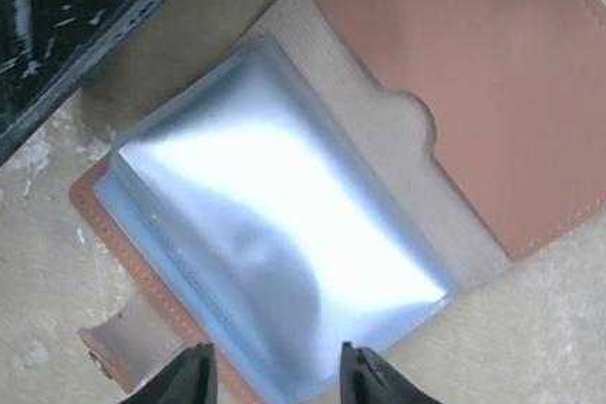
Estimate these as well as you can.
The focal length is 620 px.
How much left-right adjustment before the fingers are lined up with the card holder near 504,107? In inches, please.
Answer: Right: 2.8 inches.
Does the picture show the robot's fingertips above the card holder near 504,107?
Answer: No.
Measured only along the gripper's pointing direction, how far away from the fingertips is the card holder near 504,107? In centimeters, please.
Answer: Roughly 8.1 centimeters.
